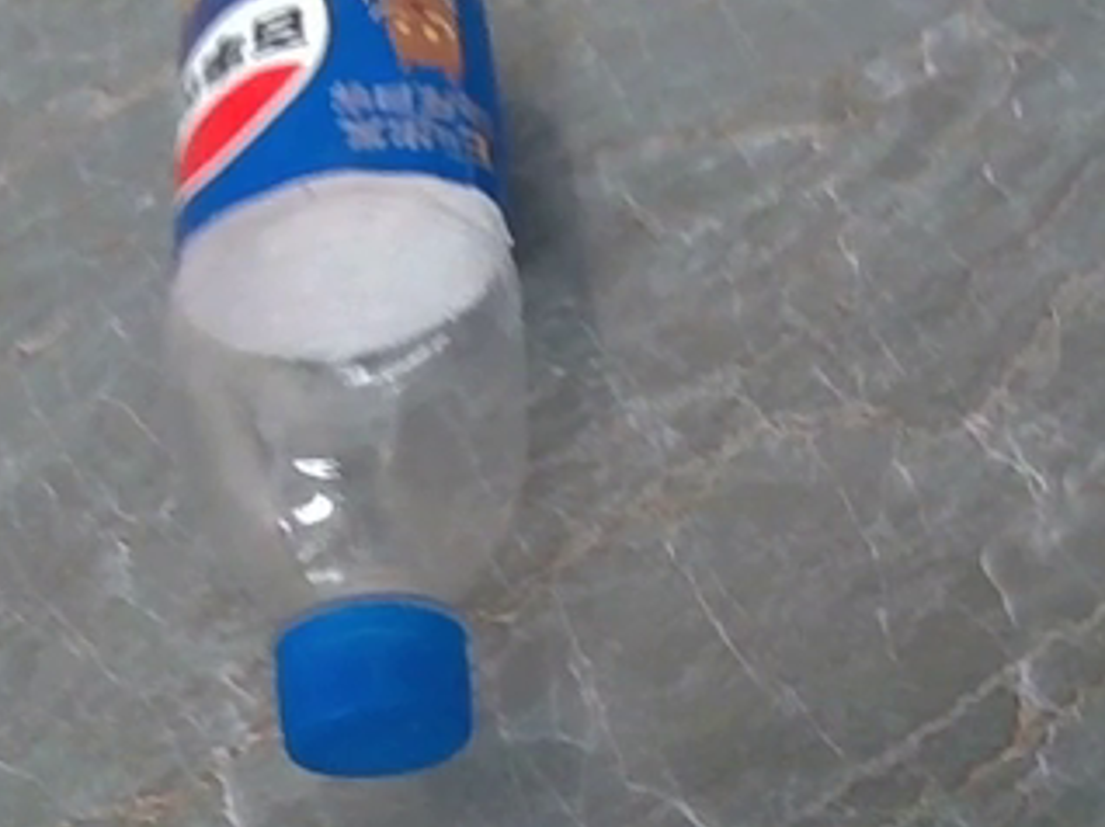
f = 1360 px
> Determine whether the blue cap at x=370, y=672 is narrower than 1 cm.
nope
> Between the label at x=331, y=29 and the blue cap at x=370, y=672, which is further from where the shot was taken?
the label
